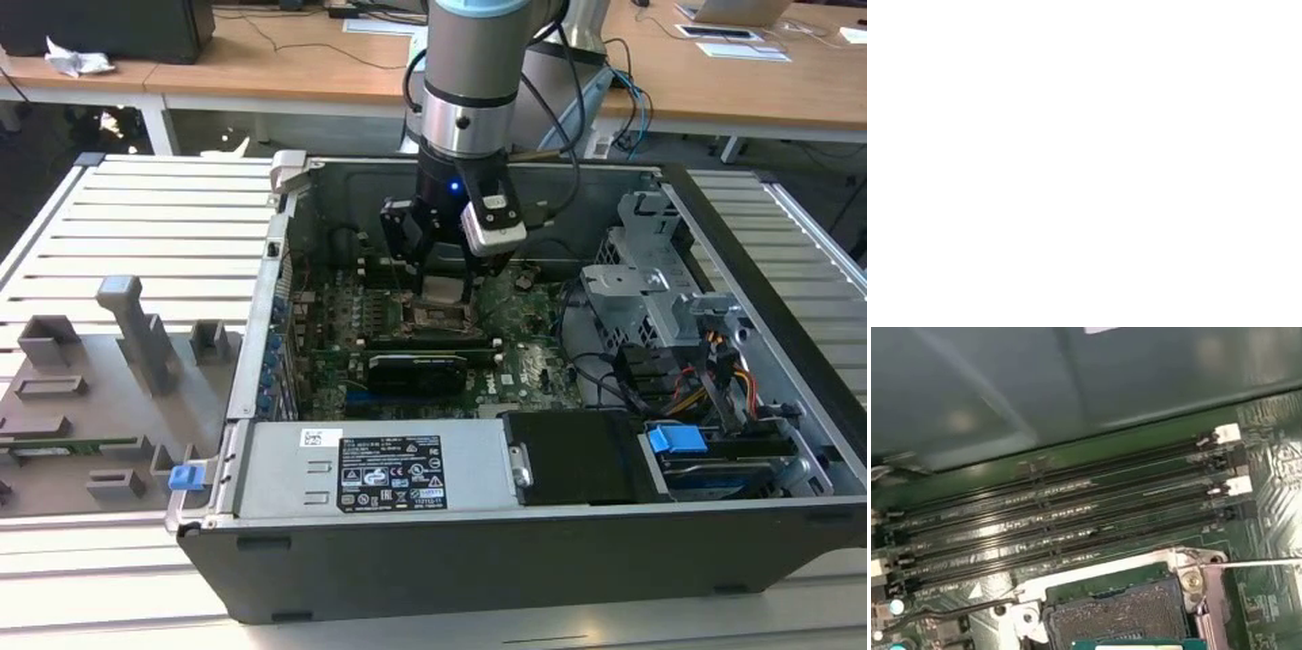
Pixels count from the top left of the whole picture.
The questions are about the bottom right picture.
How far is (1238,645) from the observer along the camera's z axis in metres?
0.195

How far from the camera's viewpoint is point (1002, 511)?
0.204 metres

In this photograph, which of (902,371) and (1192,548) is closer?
(902,371)

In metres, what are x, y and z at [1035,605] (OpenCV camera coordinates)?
(-0.021, 0.049, 0.196)

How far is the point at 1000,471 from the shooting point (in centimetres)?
20.6

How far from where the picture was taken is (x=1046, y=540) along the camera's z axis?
0.664 feet

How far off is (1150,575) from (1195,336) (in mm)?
108

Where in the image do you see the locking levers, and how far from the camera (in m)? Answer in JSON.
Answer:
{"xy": [1273, 563], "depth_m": 0.196}

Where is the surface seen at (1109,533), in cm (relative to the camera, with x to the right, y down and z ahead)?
(1.0, 1.9, 20.0)

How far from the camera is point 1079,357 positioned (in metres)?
0.117

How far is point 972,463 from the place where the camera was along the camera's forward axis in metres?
0.208

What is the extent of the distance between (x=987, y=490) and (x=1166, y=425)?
80 mm

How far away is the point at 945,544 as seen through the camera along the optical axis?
0.204 metres

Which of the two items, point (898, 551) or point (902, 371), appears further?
point (898, 551)

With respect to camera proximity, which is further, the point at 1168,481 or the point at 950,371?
the point at 1168,481

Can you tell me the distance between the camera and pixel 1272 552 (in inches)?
7.74

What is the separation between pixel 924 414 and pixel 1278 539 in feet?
0.477
